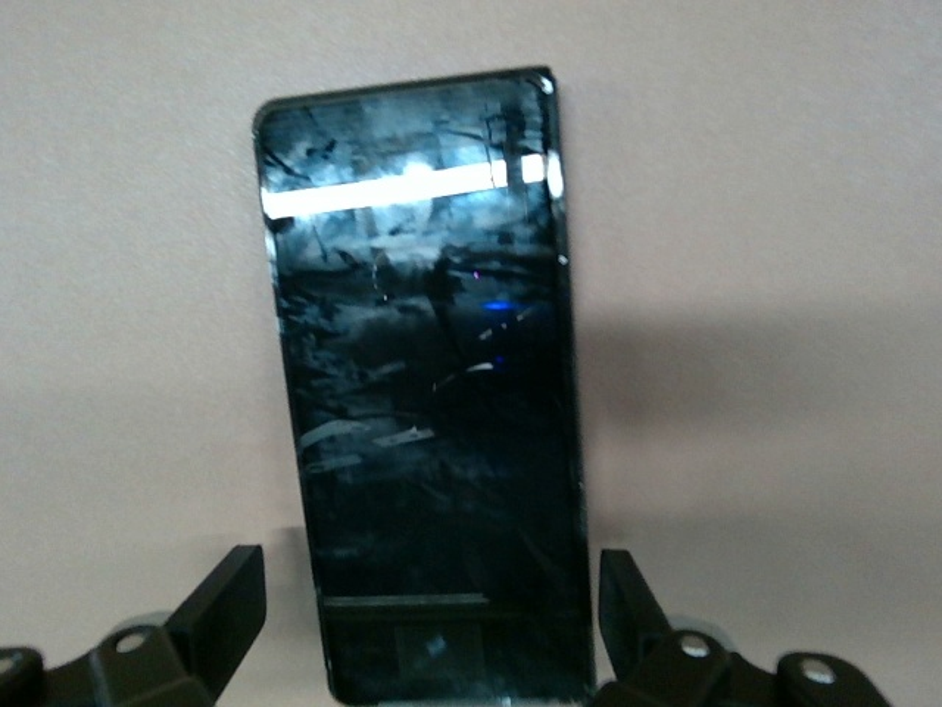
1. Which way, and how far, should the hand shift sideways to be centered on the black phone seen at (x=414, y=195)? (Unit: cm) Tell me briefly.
Best guess: 0.3 cm left.
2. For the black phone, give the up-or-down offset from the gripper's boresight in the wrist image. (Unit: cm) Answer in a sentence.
It's 9.9 cm up.
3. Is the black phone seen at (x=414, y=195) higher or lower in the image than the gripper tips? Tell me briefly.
The black phone seen at (x=414, y=195) is higher in the image.
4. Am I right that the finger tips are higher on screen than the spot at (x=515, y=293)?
No.
